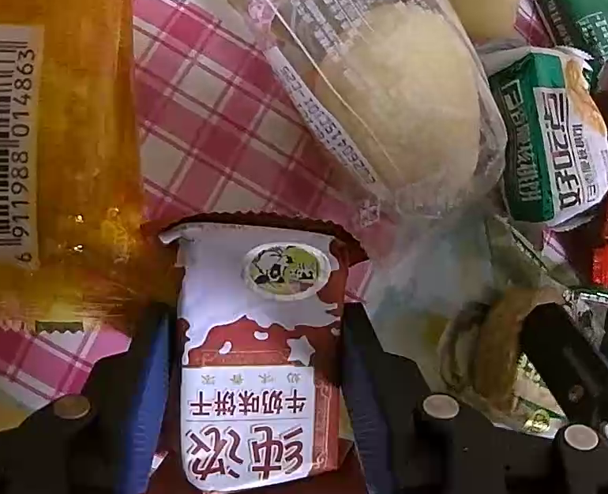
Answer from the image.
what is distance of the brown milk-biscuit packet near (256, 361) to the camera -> 4.2 inches or so.
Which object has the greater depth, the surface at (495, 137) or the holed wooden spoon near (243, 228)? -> I don't see a holed wooden spoon.
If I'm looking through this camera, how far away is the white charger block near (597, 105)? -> I can't see the white charger block here.
